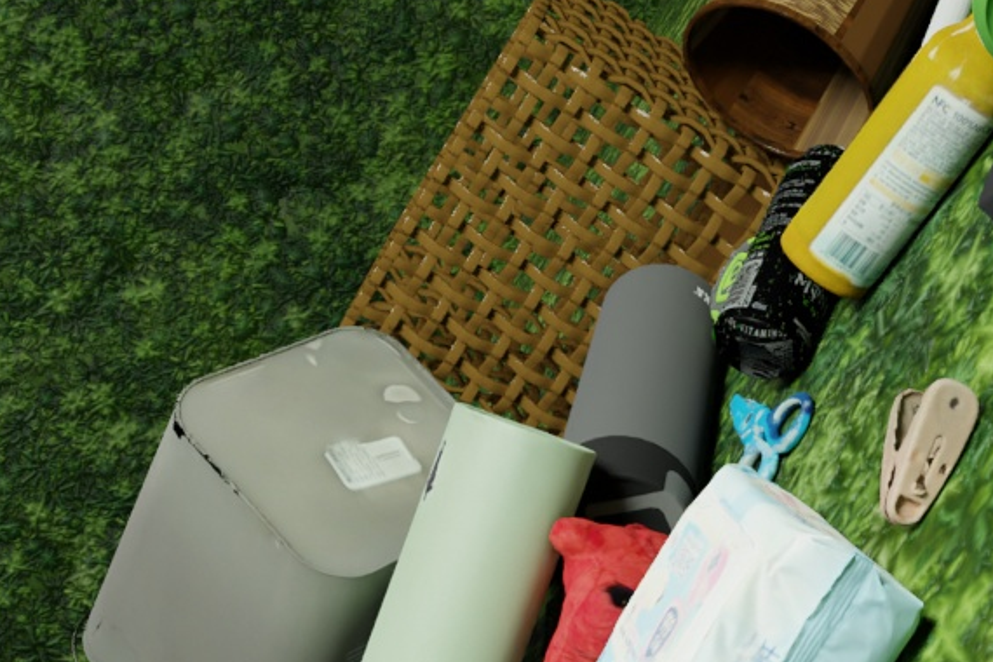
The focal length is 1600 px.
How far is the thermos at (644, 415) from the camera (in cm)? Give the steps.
Edge pixels: (672, 264), (624, 523)
True size across the line of sight: about 15.5 cm
Size in the image = sqrt((672 - 624)^2 + (523 - 264)^2) = 263 px
Distance = focal length * true size / size in the image = 1600 * 15.5 / 263 = 94.3 cm
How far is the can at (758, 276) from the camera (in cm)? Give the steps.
Edge pixels: (840, 147), (743, 373)
True size across the line of sight: about 13.5 cm
Size in the image = sqrt((840 - 743)^2 + (373 - 147)^2) = 246 px
Distance = focal length * true size / size in the image = 1600 * 13.5 / 246 = 87.8 cm
